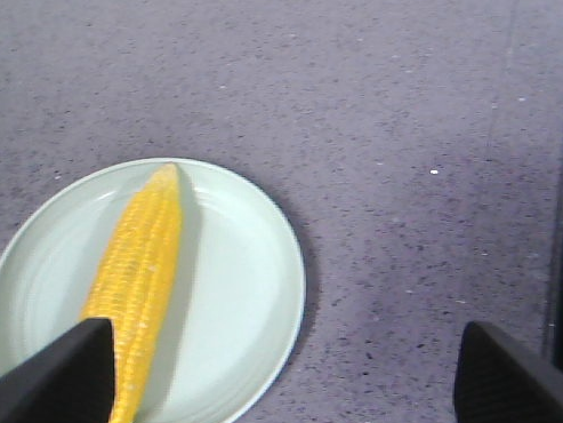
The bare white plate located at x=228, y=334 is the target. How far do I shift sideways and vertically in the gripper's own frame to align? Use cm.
left 3.7cm, down 12.6cm

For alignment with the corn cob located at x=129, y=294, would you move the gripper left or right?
left

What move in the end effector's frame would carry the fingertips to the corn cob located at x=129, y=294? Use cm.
left 9.0cm, down 8.6cm, forward 18.7cm

